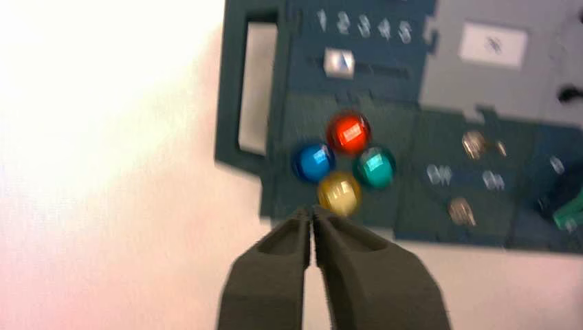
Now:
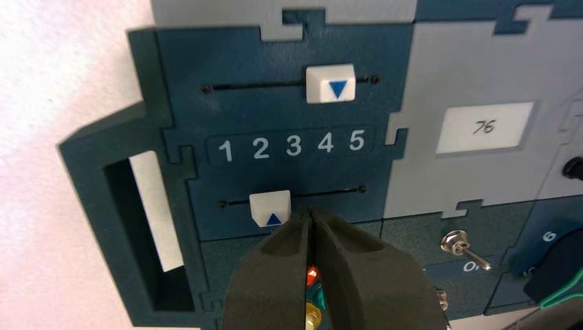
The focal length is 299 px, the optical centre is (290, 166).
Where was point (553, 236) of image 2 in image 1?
[560, 164]
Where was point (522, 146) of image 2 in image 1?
[521, 67]
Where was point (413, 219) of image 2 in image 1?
[441, 112]
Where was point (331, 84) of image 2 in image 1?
out of view
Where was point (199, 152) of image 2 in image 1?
[305, 16]
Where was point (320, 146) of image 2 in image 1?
[380, 29]
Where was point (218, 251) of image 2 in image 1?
[296, 101]
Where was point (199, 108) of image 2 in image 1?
out of view
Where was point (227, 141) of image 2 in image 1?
[322, 10]
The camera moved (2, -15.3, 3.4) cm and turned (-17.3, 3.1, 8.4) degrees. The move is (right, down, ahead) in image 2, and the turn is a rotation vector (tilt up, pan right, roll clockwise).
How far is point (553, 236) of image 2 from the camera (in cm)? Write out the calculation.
Same point in image 1: (560, 164)
Lens distortion: small
With the camera's turn undone = (560, 164) rotated by (17.3, -3.1, -8.4) degrees = (539, 33)
Parallax in y = 33 - 236 = -203 px
Pixels from centre = 33 - 166 = -133 px
Depth = (focal length × move down - pixels from centre × move ahead) / parallax = (299 × (-15.3) - (-133) × 3.4) / (-203) = (-4574.7 - (-452.2)) / (-203) = -4122.5 / (-203) = 20.3 cm
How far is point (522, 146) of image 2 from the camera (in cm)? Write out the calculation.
Same point in image 1: (521, 67)
Lens distortion: small
With the camera's turn undone = (521, 67) rotated by (17.3, -3.1, -8.4) degrees = (509, -80)
Parallax in y = -80 - 146 = -226 px
Pixels from centre = -80 - 166 = -246 px
Depth = (focal length × move down - pixels from centre × move ahead) / parallax = (299 × (-15.3) - (-246) × 3.4) / (-226) = (-4574.7 - (-836.4)) / (-226) = -3738.3 / (-226) = 16.5 cm
